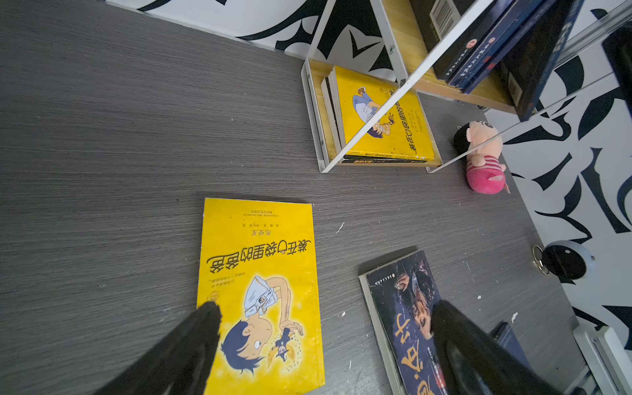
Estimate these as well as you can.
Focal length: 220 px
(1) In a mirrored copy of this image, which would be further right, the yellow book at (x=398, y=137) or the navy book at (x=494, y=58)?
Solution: the yellow book
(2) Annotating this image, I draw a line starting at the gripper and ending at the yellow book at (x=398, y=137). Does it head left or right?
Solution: right
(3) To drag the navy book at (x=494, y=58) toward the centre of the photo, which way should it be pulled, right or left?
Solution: left
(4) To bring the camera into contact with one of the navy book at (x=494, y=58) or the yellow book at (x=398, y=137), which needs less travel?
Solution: the navy book
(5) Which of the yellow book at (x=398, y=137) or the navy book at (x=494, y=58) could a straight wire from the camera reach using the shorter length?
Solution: the navy book
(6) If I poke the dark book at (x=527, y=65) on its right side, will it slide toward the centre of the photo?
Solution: yes
